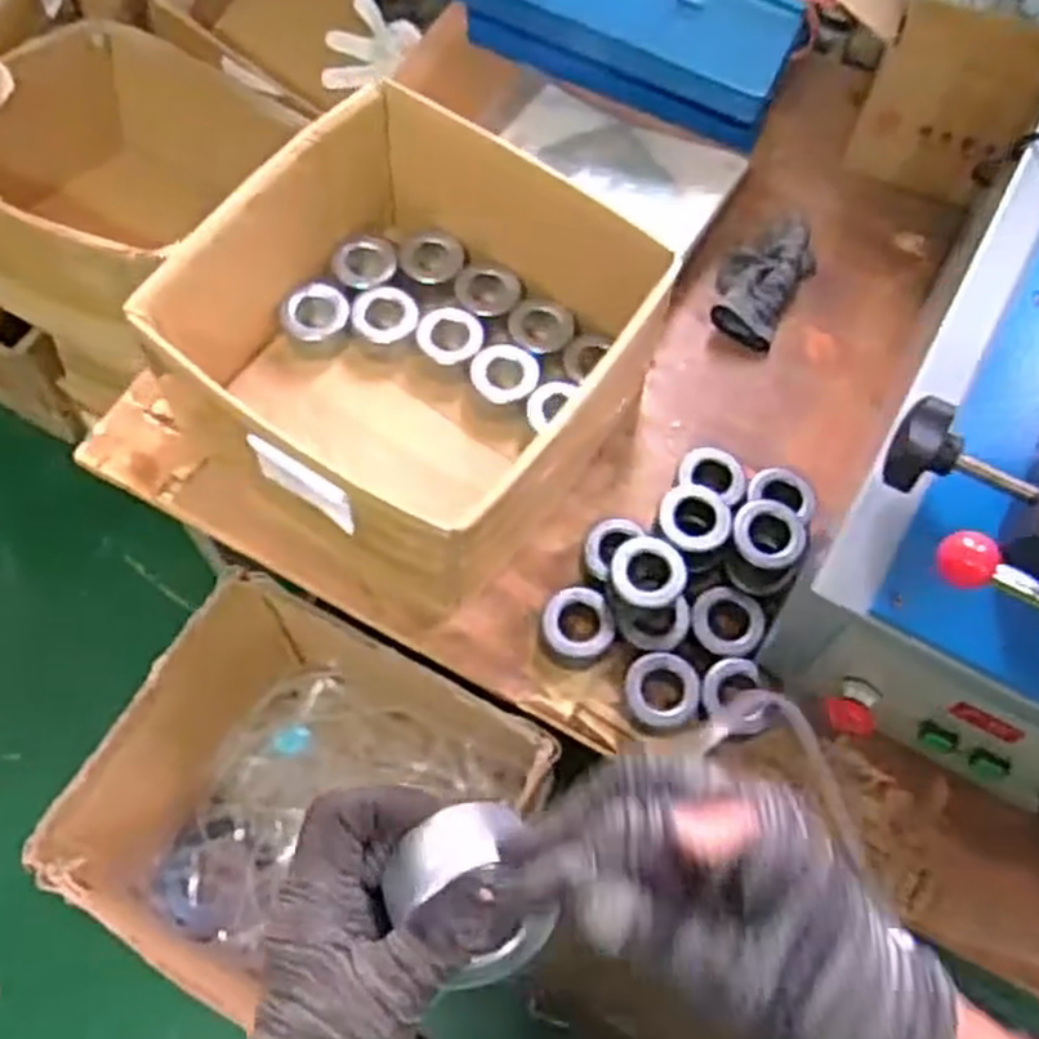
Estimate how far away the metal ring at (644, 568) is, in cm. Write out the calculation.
Edges: (609, 573), (688, 573)
True span ≈ 6.4 cm
Apparent span = 688 − 609 = 79 px
Focal length ≈ 1020 px
Distance = focal length × true span / apparent span = 1020 × 6.4 / 79 = 82.6 cm
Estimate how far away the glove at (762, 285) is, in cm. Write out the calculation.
Edges: (797, 217), (727, 337)
True span ≈ 13.8 cm
Apparent span = √((797 − 727)² + (337 − 217)²) = 139 px
Distance = focal length × true span / apparent span = 1020 × 13.8 / 139 = 101.3 cm
